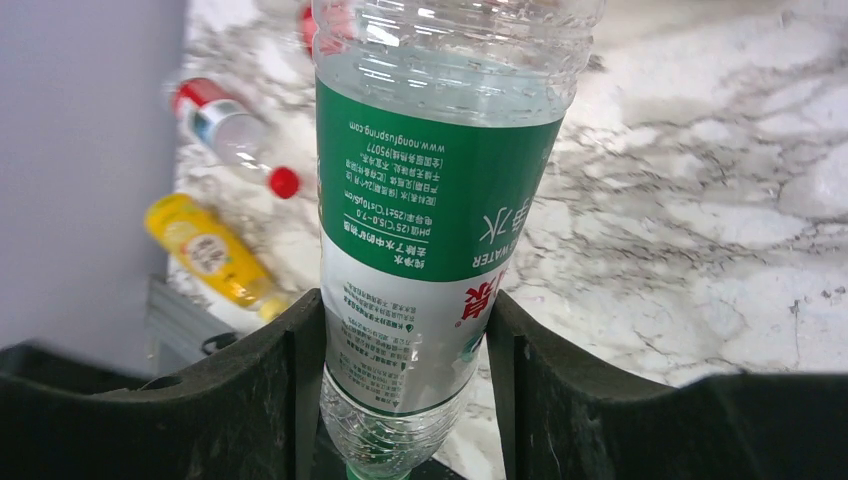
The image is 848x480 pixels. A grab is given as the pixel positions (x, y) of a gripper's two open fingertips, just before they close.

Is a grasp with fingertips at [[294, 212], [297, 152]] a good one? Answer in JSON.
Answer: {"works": true}

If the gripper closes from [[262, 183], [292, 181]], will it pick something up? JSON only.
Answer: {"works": false, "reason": "finger_hits_object"}

